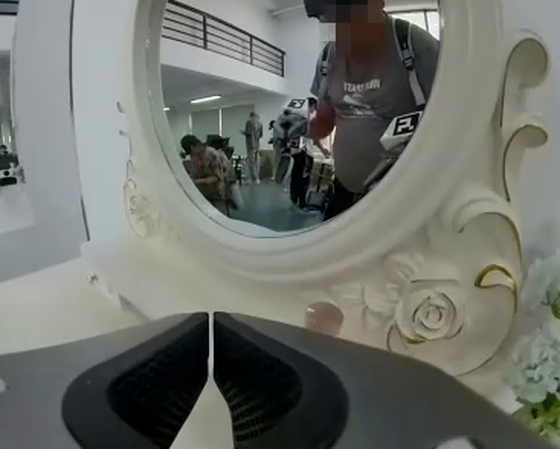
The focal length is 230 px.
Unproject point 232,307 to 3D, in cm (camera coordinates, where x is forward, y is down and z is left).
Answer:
(34.5, 12.9, 6.8)

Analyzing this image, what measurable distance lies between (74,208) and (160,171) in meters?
0.879

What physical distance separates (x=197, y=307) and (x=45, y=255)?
1.042 meters

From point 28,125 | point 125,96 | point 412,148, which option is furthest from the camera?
point 28,125

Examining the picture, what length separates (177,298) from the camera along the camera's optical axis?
1.135ft

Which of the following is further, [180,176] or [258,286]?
[180,176]

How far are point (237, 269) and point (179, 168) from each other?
222 mm

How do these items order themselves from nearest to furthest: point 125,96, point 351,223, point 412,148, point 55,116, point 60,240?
point 412,148 → point 351,223 → point 125,96 → point 55,116 → point 60,240

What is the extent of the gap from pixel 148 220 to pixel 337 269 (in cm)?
38.5

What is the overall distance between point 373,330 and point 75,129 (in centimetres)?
124.8

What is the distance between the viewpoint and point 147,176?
15.19 inches

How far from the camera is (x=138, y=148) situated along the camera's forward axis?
14.87 inches

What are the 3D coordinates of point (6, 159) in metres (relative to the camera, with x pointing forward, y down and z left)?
(1.060, -0.507, 2.347)

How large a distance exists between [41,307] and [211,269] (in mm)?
411

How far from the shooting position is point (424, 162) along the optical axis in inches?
7.07

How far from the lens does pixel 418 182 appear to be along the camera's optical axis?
186mm

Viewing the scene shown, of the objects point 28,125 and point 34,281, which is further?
point 28,125

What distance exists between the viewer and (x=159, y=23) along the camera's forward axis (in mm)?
311

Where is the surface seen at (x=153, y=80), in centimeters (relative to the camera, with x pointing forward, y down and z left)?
(35.0, -28.5, 23.6)

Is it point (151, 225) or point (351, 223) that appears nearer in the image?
point (351, 223)

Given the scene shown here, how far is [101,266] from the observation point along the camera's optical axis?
1.218 feet

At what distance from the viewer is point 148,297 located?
334 millimetres

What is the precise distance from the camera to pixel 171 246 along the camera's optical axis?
422 mm
